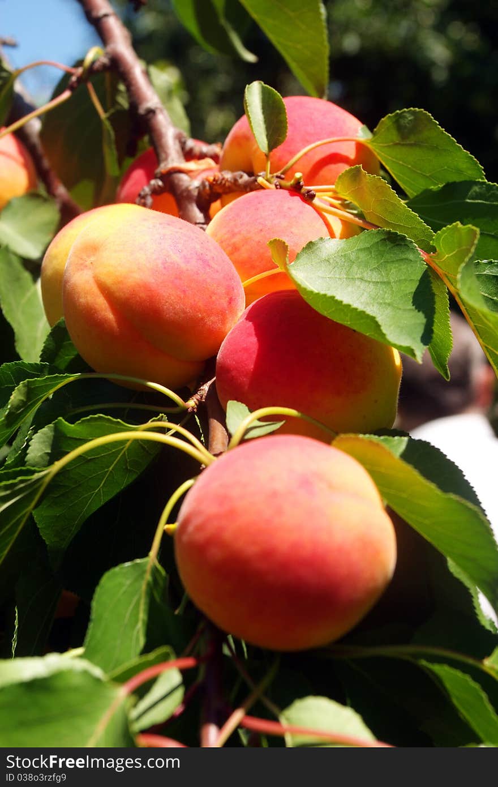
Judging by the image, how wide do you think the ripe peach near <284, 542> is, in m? About 0.049m
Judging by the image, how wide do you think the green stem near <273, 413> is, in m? About 0.002m
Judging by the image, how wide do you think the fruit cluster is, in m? About 0.081m
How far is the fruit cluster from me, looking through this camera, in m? About 0.295m
